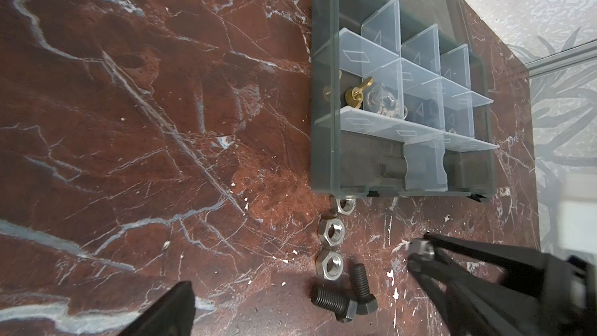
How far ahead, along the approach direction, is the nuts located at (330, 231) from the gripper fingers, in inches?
5.1 in
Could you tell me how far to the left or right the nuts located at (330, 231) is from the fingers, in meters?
right 0.011 m
